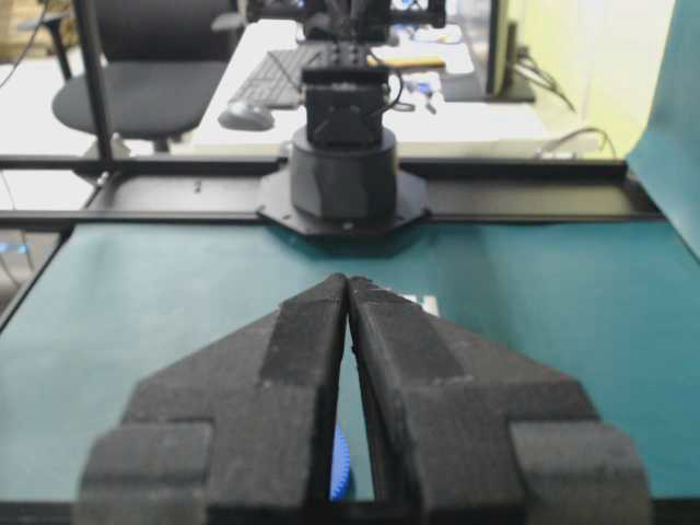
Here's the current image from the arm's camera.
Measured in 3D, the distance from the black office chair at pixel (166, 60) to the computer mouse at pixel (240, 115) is 124.3 centimeters.
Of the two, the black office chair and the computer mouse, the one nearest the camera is the computer mouse.
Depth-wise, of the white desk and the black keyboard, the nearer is the white desk.
